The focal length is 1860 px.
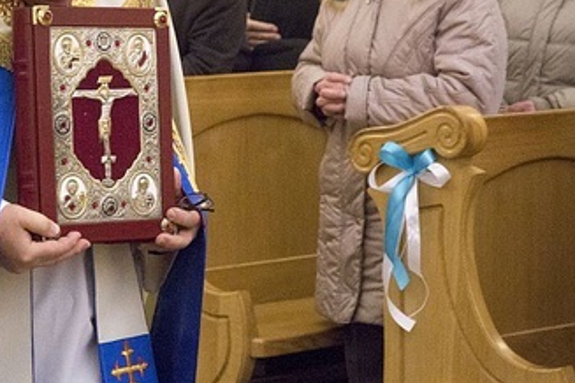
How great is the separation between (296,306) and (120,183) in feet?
7.08

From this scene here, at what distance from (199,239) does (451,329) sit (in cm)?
122

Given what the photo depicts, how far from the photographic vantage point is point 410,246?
3963 millimetres

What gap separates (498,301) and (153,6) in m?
1.61

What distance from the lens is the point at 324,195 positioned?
14.1 feet

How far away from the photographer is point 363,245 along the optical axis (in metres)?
4.23

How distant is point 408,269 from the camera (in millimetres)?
4022

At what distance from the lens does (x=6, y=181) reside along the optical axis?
2770 mm

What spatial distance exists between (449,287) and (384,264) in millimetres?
149

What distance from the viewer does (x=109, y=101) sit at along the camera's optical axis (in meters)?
2.71

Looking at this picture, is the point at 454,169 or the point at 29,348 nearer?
the point at 29,348

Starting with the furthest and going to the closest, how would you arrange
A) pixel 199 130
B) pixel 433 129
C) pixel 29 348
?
pixel 199 130 > pixel 433 129 > pixel 29 348

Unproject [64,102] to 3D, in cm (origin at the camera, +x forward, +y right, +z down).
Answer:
(267, -32, -13)

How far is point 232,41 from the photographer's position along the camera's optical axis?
16.2 ft

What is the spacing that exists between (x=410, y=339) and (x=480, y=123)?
0.54m

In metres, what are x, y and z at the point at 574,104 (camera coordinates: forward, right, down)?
(4.62, 0.70, -0.21)

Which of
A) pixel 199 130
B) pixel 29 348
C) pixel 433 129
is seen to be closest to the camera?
pixel 29 348

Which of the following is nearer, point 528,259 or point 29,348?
point 29,348

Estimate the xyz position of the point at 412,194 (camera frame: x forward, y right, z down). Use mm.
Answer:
(3941, 261, 5)

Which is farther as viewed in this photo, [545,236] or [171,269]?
[545,236]

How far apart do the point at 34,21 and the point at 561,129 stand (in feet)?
6.24

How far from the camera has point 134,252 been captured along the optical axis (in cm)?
289

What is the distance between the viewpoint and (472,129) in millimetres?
3828
